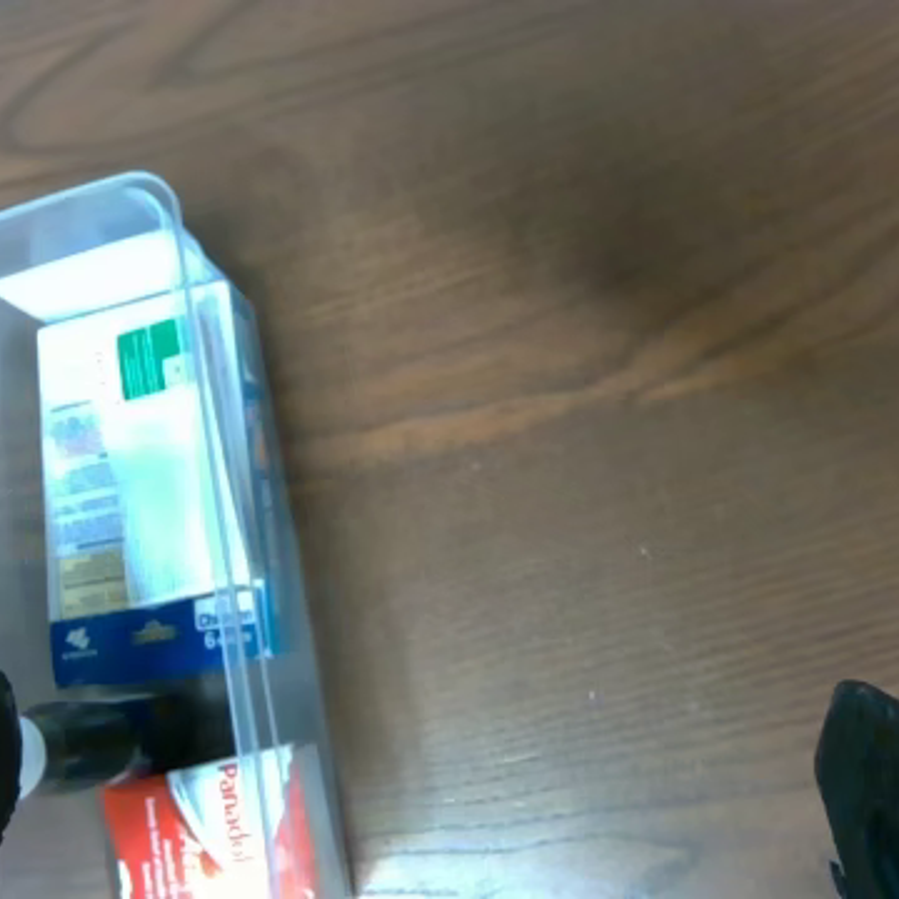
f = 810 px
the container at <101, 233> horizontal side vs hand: left
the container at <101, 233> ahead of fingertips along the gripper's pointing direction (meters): 0.271
